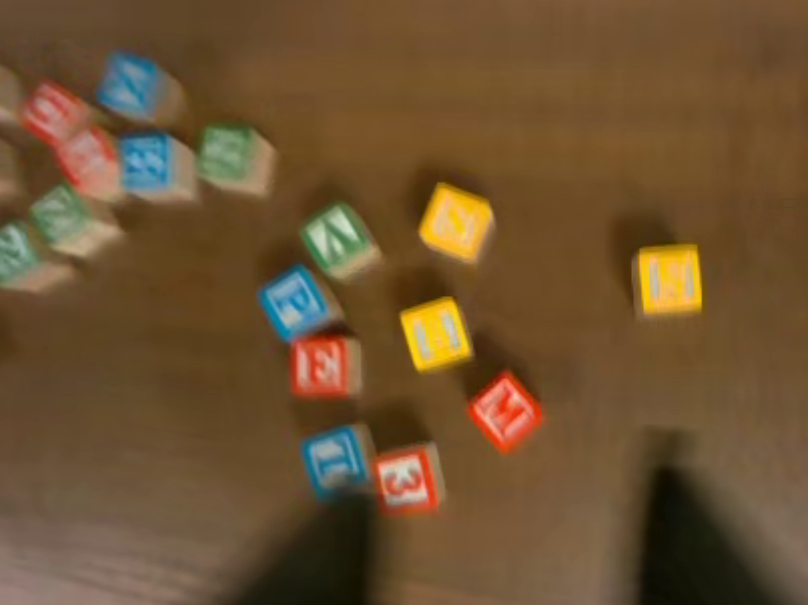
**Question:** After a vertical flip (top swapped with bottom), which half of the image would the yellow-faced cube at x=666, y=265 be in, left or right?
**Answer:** Right

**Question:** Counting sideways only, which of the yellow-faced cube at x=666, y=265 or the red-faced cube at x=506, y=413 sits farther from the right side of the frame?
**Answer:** The red-faced cube

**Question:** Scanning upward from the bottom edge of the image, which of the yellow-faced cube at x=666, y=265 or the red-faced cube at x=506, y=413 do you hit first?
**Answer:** The red-faced cube

